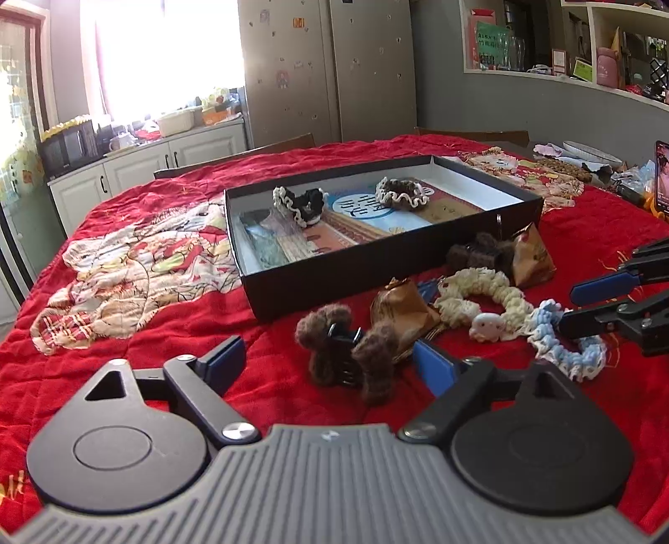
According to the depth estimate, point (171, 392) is 8.2 centimetres from the camera.
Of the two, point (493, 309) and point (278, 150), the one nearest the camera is point (493, 309).
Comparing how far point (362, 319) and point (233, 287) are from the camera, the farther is point (233, 287).
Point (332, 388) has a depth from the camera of 16.5 centimetres.
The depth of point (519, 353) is 16.6 centimetres.
